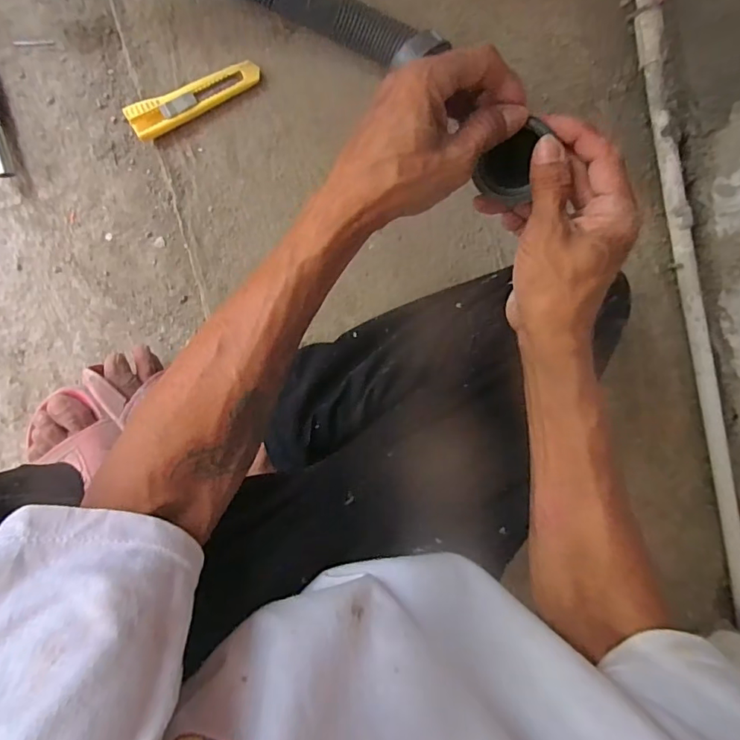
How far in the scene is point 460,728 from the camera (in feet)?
0.82

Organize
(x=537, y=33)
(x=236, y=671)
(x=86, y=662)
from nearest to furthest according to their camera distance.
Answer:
(x=86, y=662), (x=236, y=671), (x=537, y=33)

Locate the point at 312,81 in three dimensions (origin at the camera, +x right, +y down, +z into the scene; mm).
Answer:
(-63, -308, 477)

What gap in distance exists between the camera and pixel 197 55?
456 millimetres

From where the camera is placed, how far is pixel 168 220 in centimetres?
50.2

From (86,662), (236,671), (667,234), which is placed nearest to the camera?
(86,662)

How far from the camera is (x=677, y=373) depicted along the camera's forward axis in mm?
660

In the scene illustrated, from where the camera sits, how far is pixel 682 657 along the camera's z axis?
0.30 m

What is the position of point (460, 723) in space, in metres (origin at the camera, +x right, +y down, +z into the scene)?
(0.041, 0.165, 0.252)

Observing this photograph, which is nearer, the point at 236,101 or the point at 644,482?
the point at 236,101

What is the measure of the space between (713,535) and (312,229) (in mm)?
693

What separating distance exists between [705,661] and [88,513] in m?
0.34

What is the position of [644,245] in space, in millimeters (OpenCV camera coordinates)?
(338, -160, 614)

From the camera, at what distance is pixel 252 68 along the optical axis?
17.97 inches

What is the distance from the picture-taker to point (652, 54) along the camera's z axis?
541 mm

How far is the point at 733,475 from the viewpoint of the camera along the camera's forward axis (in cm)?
67.0

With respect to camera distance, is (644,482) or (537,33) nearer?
(537,33)

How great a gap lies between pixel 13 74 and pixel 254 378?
475 millimetres

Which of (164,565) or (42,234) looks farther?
(42,234)

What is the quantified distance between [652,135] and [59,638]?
2.345 ft

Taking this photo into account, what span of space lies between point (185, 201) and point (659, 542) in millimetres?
716

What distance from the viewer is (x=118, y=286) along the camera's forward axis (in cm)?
50.5

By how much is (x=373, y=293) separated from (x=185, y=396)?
316 mm
